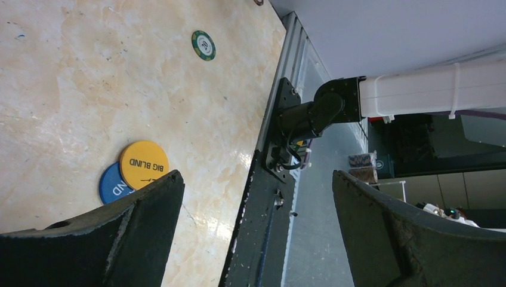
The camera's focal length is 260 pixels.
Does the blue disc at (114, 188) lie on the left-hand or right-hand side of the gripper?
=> Going by the photo, left.
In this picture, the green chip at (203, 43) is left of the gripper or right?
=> The answer is left.
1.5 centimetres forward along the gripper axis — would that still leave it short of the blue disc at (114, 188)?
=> yes
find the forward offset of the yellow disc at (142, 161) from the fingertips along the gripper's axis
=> Approx. 5.9 centimetres.
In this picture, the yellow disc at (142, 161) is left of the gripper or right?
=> Should be left.
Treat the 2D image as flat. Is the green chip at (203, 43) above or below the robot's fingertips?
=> In the 2D image, the green chip at (203, 43) is above the robot's fingertips.
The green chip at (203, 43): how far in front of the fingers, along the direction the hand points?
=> About 23.7 centimetres.
